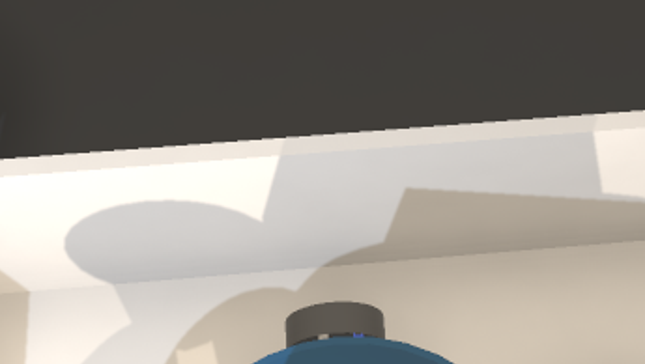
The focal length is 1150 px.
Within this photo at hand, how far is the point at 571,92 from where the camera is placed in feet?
2.03

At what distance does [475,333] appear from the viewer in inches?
21.87

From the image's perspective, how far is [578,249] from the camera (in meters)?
0.57

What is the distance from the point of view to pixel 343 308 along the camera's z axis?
518 mm

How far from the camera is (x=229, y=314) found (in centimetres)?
57.0

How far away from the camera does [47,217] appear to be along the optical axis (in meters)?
0.51

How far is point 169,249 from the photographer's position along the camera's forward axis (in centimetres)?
54.9

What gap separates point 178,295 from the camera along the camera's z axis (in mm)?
576

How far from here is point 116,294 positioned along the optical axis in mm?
579

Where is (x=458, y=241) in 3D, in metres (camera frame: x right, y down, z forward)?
(0.067, 0.029, 0.560)
